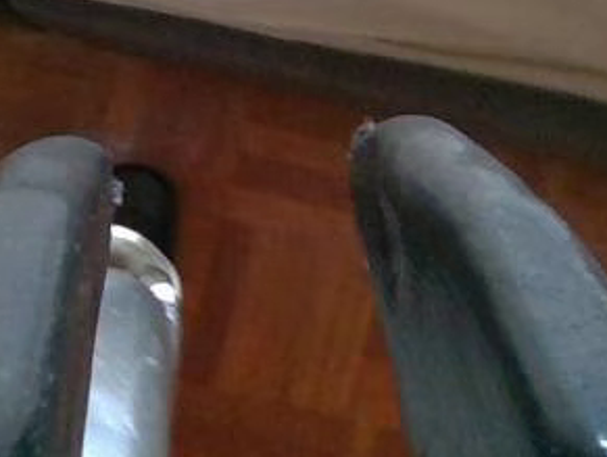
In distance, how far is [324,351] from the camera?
2.367ft

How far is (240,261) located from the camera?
69.7 cm

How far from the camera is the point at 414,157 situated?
8.7 cm

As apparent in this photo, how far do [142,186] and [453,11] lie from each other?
0.40m

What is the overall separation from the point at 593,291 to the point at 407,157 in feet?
0.09

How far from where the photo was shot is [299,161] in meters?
0.69

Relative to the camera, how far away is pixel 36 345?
2.32 inches

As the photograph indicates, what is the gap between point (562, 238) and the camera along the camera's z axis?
7.2 centimetres

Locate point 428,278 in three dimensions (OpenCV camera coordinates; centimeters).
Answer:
(1.1, 0.4, 8.1)

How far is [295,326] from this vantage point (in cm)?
71.4

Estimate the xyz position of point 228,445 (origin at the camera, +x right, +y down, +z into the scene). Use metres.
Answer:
(-0.066, 0.180, 0.724)

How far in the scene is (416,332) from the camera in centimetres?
8.7

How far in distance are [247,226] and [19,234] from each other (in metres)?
0.63

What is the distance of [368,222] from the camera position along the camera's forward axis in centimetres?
10.1

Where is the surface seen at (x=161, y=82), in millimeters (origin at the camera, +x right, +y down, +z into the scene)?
(-117, -119, 665)
